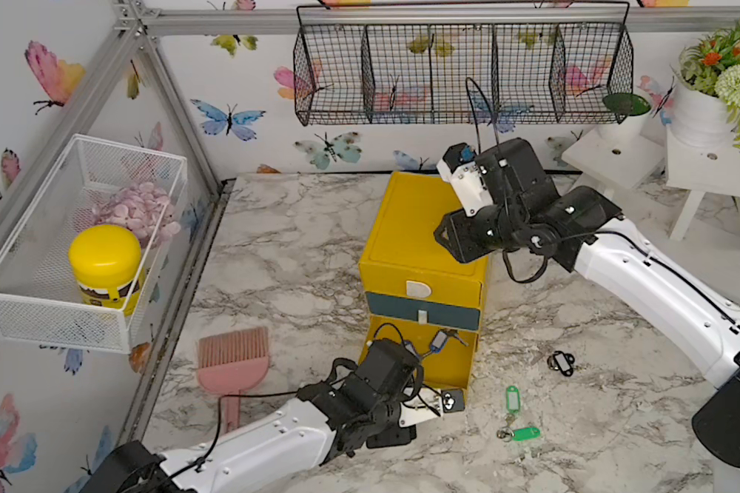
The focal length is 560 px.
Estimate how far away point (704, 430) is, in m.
0.534
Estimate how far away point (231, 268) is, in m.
1.099
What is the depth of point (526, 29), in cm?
94.9
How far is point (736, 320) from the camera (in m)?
0.503
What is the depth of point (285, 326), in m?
1.014
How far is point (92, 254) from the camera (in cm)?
64.7
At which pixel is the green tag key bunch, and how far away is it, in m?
(513, 395), 0.928 m
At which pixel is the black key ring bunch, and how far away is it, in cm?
(562, 361), 96.3 cm
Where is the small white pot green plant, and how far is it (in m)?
(626, 111), 1.057 m
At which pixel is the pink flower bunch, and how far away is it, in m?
(142, 209), 0.701 m
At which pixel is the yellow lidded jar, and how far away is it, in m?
(105, 259), 0.646 m
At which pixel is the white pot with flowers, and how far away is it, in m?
(718, 99), 0.863 m
